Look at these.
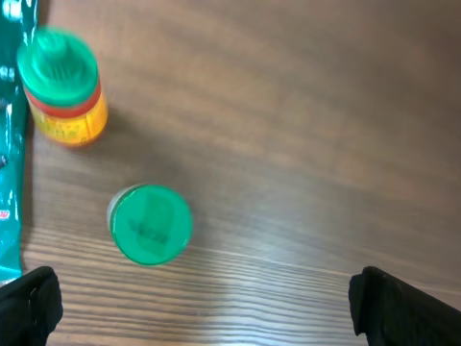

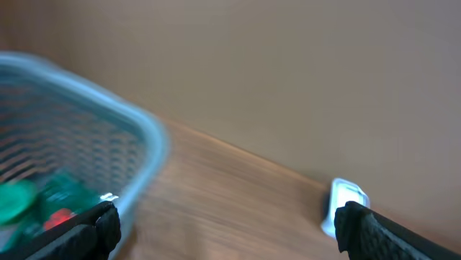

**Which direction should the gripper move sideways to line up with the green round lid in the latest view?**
Left

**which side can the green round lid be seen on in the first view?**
Left

